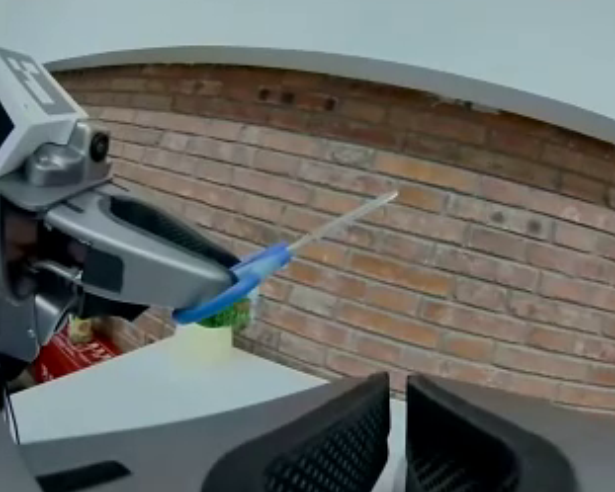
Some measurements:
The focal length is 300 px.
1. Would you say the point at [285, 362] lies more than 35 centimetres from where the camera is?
yes
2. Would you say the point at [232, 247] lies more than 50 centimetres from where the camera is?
yes
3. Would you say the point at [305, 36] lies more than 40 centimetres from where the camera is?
yes
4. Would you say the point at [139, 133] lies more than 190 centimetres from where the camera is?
no
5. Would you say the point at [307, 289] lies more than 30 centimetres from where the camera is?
yes
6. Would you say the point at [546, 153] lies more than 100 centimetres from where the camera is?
no
